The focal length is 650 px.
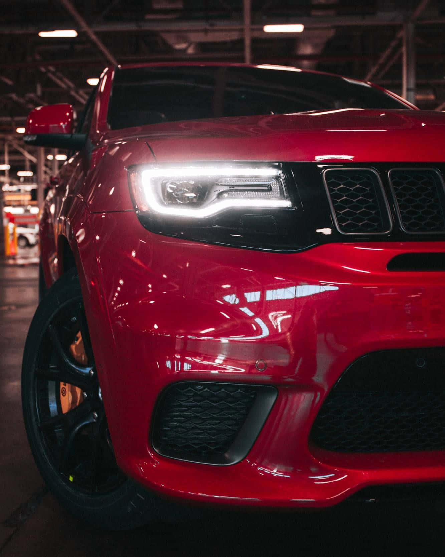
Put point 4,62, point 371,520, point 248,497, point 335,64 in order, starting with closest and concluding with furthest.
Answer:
point 248,497
point 371,520
point 4,62
point 335,64

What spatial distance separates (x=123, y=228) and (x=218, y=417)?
1.63 ft

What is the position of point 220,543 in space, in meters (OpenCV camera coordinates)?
(0.00, 0.72, 1.78)

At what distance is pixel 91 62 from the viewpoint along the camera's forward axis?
16.1 metres

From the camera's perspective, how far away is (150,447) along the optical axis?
1.51 metres

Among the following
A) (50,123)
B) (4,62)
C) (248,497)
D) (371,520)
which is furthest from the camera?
(4,62)

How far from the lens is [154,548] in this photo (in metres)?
1.74

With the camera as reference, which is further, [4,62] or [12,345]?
[4,62]

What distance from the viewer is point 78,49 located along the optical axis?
17.2 metres

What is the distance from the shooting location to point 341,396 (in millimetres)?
1482

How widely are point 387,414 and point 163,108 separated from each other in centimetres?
178

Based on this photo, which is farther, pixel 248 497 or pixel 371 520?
pixel 371 520

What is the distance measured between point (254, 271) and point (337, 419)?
401 mm

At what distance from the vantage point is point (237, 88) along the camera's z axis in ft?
9.70

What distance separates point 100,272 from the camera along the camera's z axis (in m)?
1.57

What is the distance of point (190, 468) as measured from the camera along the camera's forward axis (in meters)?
1.48

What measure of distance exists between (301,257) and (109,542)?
956 mm

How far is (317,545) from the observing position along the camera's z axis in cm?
177

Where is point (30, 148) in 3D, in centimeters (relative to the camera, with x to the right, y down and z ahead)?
(-990, -666, 3356)

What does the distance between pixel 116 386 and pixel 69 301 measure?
1.61 ft

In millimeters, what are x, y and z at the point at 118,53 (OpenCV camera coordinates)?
(-2633, -5668, 16484)

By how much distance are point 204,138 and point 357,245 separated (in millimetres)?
474

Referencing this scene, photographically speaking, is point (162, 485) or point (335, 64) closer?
point (162, 485)
